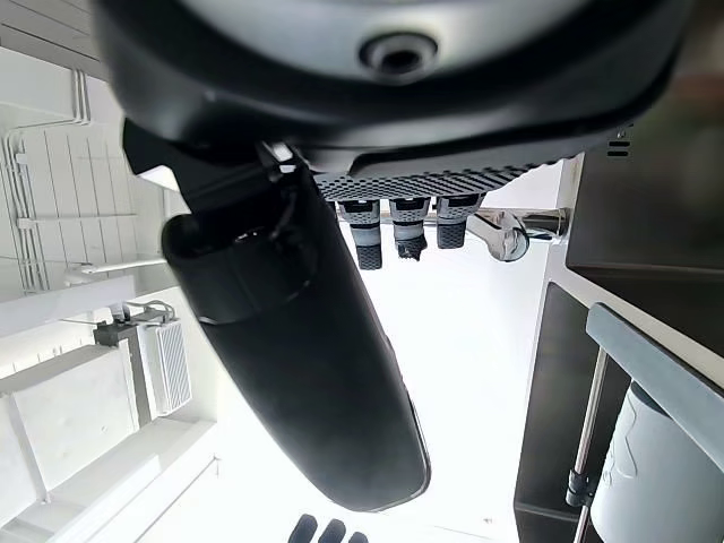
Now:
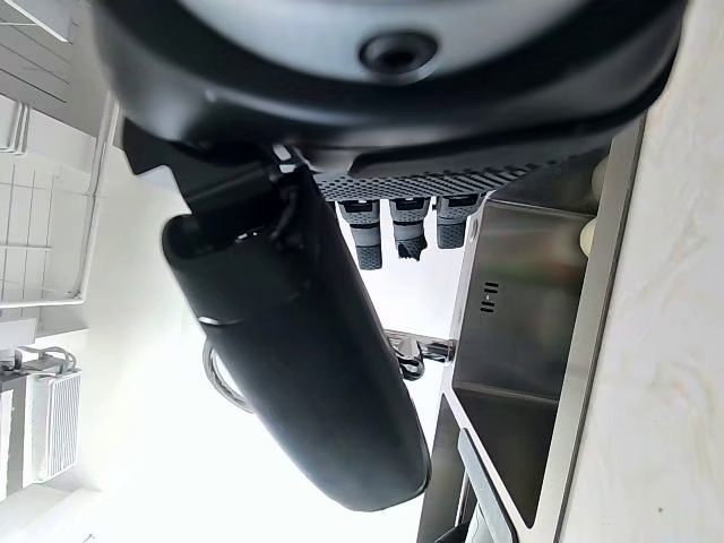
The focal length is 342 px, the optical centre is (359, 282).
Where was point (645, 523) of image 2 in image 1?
out of view
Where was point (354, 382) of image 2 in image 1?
on the gripper
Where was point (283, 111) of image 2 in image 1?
on the gripper
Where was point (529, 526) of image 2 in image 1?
out of view
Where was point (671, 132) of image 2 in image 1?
out of view
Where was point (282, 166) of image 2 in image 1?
on the gripper
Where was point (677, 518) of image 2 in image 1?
out of view
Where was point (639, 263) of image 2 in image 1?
out of view
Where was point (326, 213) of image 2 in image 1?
on the gripper
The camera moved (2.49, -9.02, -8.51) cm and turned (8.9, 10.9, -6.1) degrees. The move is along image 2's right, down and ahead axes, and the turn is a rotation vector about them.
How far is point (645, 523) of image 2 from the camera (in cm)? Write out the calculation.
Match in image 1: out of view, so can't triangulate
Estimated depth ≈ 14.0 cm
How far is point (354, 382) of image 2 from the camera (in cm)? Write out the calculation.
Match in image 1: it moves with the camera, so can't triangulate
Estimated depth ≈ 6.4 cm
